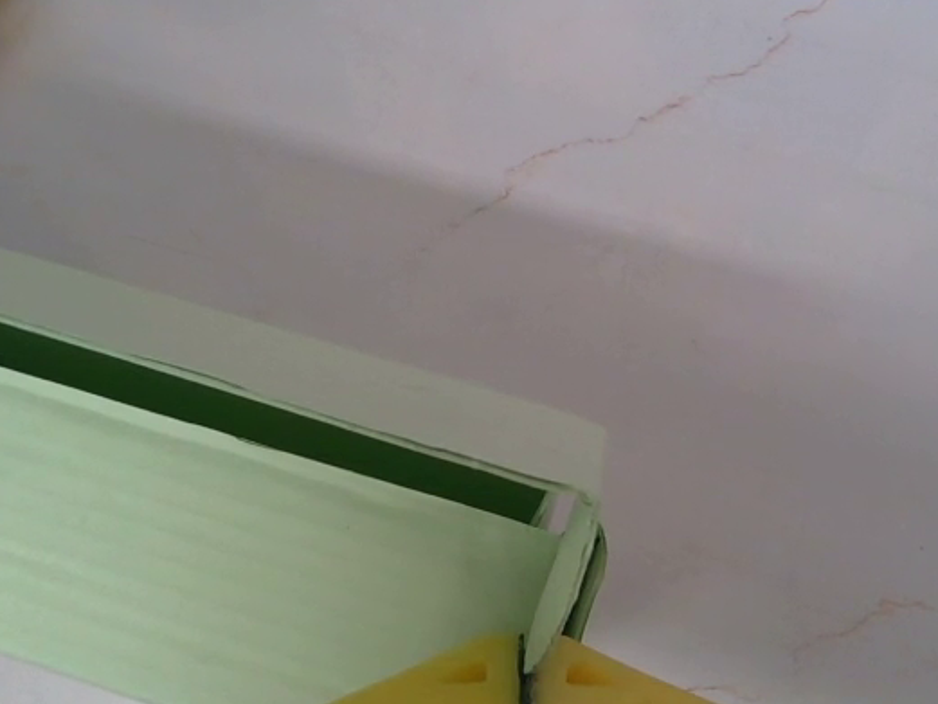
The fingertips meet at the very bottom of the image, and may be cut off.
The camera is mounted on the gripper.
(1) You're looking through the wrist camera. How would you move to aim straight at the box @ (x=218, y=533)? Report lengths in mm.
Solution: 43 mm left / 15 mm up
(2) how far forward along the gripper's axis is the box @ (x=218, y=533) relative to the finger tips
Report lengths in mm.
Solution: 11 mm
